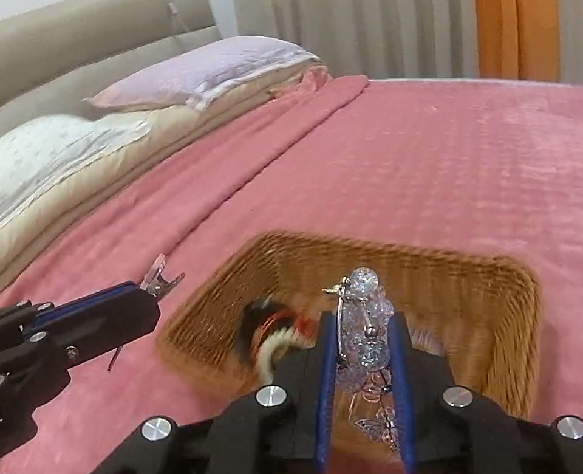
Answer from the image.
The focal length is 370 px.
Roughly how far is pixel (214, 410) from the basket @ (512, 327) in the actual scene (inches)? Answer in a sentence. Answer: Taking depth into account, pixel (214, 410) and the basket @ (512, 327) are 10.2in apart.
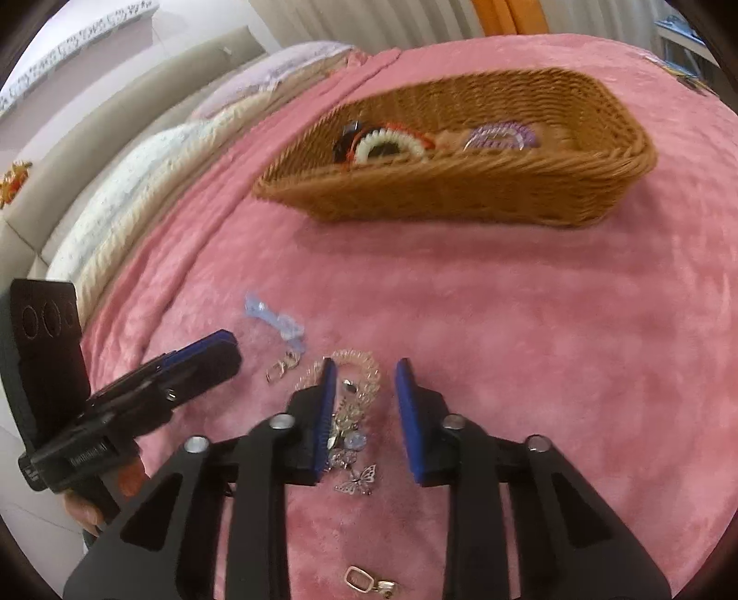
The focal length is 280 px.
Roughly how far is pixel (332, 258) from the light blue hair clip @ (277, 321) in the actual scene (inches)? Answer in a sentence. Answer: Taking depth into account, pixel (332, 258) and the light blue hair clip @ (277, 321) are 2.4in apart.
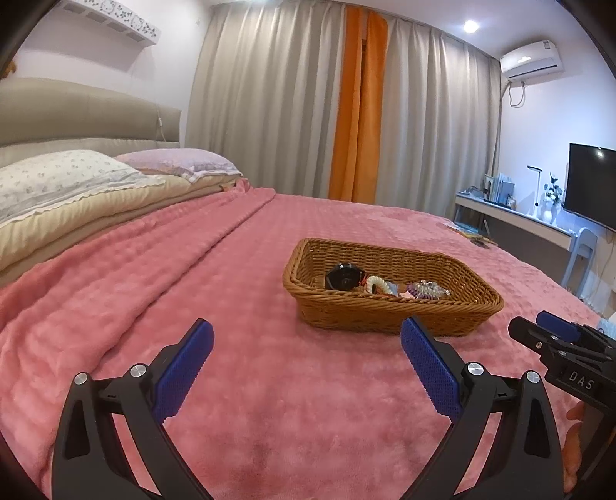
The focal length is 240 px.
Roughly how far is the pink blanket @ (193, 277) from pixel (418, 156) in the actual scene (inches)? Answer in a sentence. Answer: Taking depth into account, the pink blanket @ (193, 277) and pixel (418, 156) are 85.6in apart.
